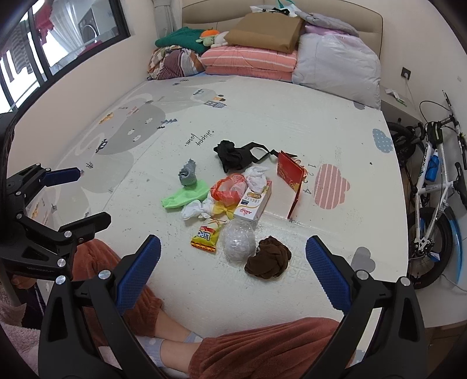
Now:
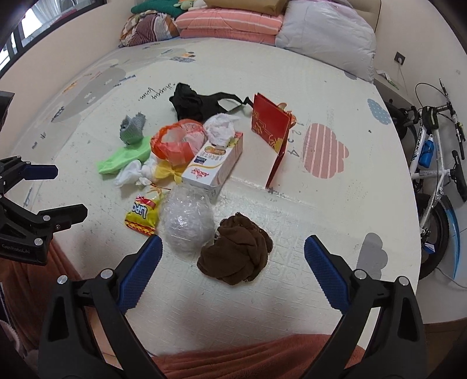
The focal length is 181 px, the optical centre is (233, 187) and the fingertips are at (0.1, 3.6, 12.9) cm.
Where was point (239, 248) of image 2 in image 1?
[271, 256]
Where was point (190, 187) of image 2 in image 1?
[241, 221]
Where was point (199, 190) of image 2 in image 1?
[246, 222]
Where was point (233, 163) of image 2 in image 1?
[265, 202]
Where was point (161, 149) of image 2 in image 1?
[219, 195]
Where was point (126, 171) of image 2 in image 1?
[190, 208]
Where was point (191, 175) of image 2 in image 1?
[240, 213]
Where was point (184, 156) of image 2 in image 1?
[234, 199]
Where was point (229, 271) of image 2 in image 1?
[264, 270]
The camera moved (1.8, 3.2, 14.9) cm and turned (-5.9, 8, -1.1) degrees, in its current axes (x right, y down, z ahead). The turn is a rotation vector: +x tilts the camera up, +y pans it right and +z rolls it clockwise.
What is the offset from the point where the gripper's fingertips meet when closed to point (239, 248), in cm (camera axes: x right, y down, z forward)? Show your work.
Same point in image 1: (271, 256)
Lens distortion: too large to triangulate
Depth ≈ 18.5 cm
Right of the camera ≈ 0.7 cm
Down from the camera ≈ 6.5 cm
From the fingertips = (right, down, depth) - fingertips = (0.7, 6.5, 18.5) - (0.1, 3.6, 12.9) = (0.6, 2.9, 5.6) cm
Between the fingers? no
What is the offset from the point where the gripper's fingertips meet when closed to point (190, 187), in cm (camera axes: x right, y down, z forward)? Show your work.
Same point in image 1: (241, 221)
Lens distortion: too large to triangulate
Depth ≈ 23.4 cm
Right of the camera = (x - centre x) × depth / focal length = (190 - 233) × 23.4 / 181 = -5.6 cm
Down from the camera = (y - centre y) × depth / focal length = (187 - 187) × 23.4 / 181 = 0.0 cm
From the fingertips = (right, down, depth) - fingertips = (-5.6, 0.0, 23.4) - (0.1, 3.6, 12.9) = (-5.7, -3.6, 10.5) cm
Between the fingers? no
